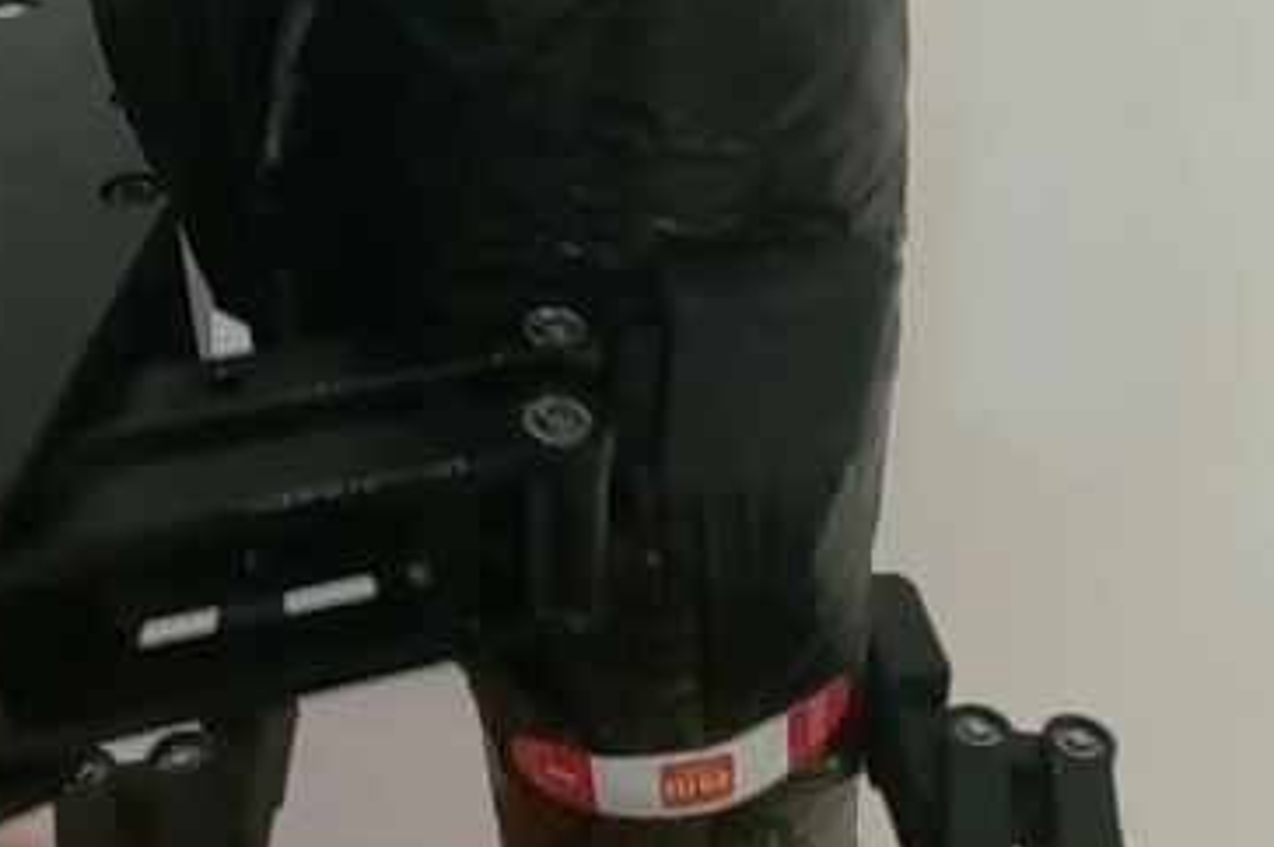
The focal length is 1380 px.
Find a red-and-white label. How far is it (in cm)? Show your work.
Pixel: (677, 775)
Edges: (536, 789), (835, 735)
Size in the image = sqrt((835 - 536)^2 + (789 - 735)^2) = 304 px
Physical size: about 3.1 cm
Depth = focal length * physical size / size in the image = 1380 * 3.1 / 304 = 14.1 cm
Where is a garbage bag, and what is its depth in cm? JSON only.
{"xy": [610, 187], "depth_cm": 9.4}
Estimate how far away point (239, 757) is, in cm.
14.6
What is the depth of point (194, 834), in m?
0.14
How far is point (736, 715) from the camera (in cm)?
13.1
